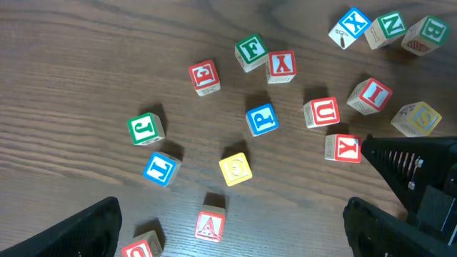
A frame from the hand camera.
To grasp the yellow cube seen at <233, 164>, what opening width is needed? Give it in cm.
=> 3.0 cm
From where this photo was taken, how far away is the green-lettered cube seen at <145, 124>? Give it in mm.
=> About 266 mm from the camera.
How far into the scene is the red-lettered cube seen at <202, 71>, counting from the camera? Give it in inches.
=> Roughly 10.7 in from the viewpoint.
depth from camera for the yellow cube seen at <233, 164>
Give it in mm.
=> That's 262 mm.
